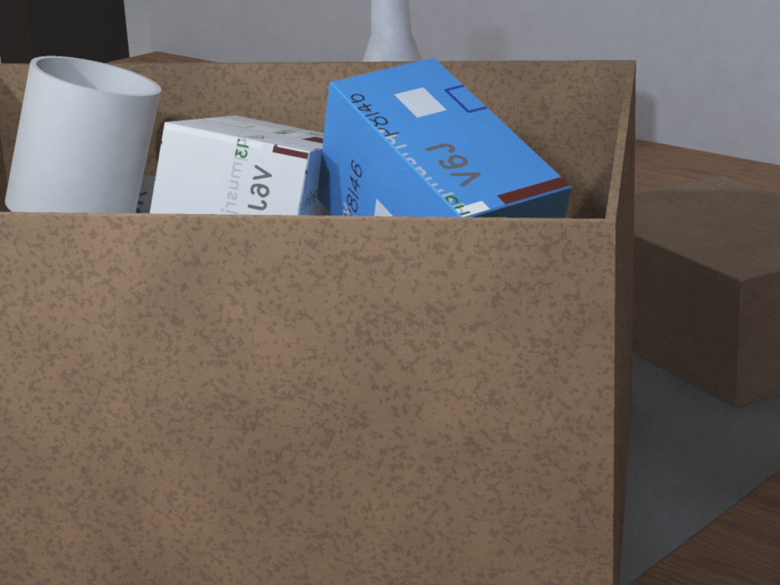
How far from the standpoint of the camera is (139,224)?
668 mm

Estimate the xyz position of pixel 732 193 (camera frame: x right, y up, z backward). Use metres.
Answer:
(0.241, 0.070, -1.104)

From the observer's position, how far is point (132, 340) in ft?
2.26

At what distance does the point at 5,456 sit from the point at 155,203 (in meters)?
0.16

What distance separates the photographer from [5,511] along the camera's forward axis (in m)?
0.73

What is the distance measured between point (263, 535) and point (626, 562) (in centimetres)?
20.5

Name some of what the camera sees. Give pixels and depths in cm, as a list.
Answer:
- mug (81, 138): 82.9 cm

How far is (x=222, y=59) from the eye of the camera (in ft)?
6.55

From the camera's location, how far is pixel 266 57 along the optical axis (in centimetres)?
193.6

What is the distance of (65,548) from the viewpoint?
0.73 meters

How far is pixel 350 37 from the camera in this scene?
1822mm

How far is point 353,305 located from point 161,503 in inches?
5.39

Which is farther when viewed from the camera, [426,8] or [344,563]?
[426,8]

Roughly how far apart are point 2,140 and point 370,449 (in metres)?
0.42

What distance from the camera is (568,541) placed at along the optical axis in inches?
27.02

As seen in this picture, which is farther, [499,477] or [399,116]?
[399,116]

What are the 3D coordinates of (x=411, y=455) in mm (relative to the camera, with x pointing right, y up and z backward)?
(9, -71, -685)

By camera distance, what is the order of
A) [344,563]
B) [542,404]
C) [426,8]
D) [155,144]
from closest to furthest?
[542,404] → [344,563] → [155,144] → [426,8]
